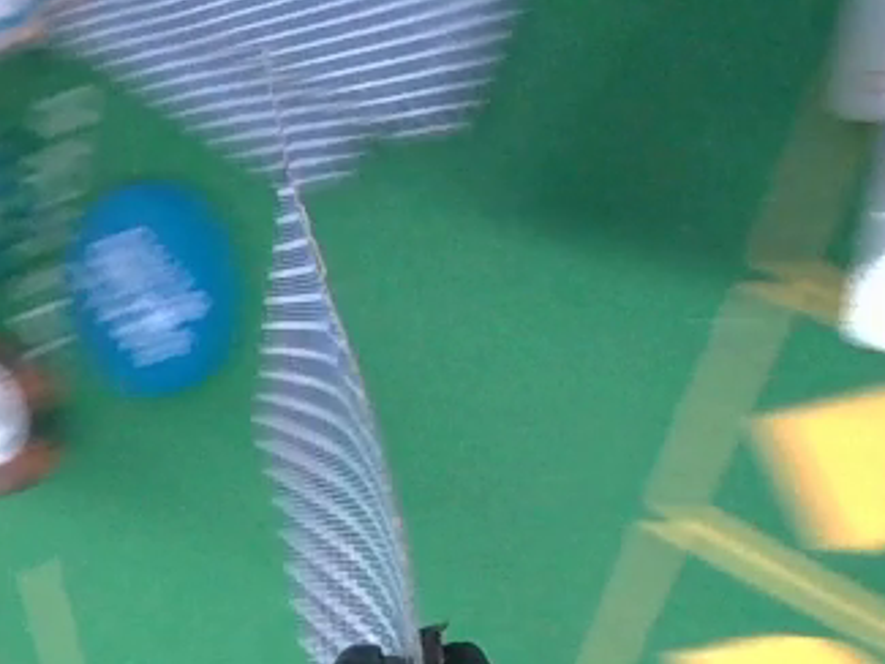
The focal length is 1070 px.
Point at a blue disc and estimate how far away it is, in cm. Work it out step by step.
Pixel: (151, 257)
Endpoints: (137, 187), (171, 391)
Size in the image = √((171 - 137)² + (391 - 187)²) = 207 px
Actual size ≈ 4.6 cm
Depth = focal length · actual size / size in the image = 1070 · 4.6 / 207 = 23.8 cm
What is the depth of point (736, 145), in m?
0.172
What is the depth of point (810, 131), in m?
0.166
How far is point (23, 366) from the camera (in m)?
0.266
